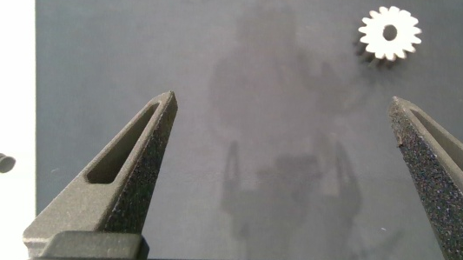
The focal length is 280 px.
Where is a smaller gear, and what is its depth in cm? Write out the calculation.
Position in the image: (389, 30)
Edges: (364, 35), (421, 31)
Size in pixels = √((421 − 364)² + (35 − 31)²) = 57 px
Actual size ≈ 5.0 cm
Distance from the camera = focal length × actual size ÷ size in pixels = 280 × 5.0 ÷ 57 = 24.6 cm
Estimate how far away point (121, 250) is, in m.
0.06
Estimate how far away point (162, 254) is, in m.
0.28
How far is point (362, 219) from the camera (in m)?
0.26
